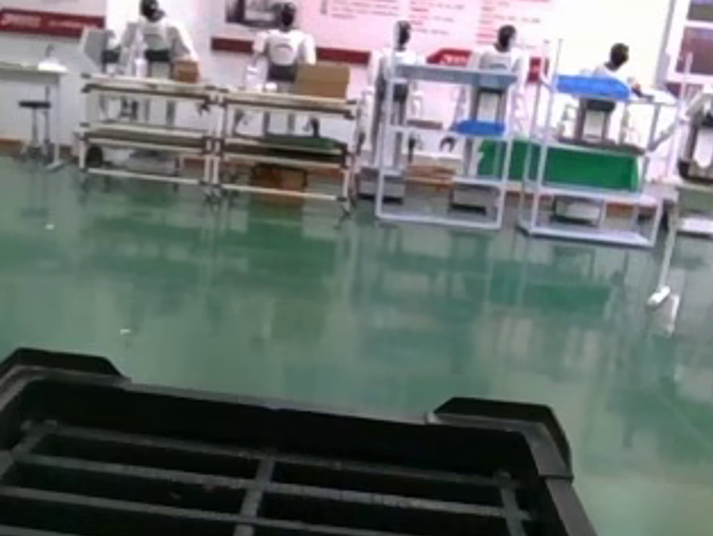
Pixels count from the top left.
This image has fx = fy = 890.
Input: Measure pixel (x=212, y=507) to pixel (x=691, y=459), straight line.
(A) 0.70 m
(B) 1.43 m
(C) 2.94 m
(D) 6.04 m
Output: (C) 2.94 m
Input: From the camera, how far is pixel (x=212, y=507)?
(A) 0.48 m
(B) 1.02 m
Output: (A) 0.48 m
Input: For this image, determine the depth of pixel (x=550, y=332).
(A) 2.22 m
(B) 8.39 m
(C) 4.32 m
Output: (C) 4.32 m
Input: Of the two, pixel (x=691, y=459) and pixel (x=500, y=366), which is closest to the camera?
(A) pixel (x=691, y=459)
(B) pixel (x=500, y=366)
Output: (A) pixel (x=691, y=459)
